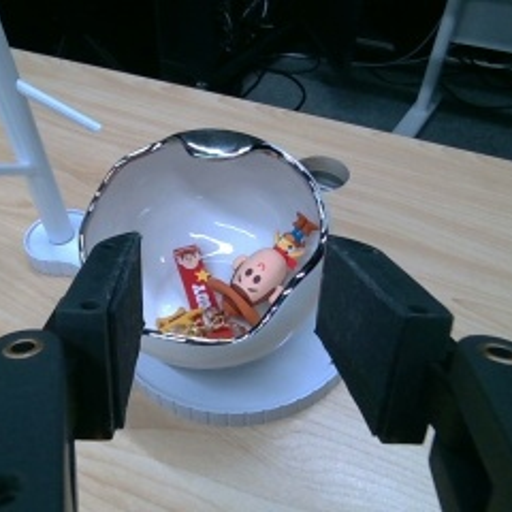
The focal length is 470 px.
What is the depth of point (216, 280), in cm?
26.7
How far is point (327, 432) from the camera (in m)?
0.253
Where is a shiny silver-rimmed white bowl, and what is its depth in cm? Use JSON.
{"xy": [208, 188], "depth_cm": 29.6}
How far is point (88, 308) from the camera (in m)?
0.077
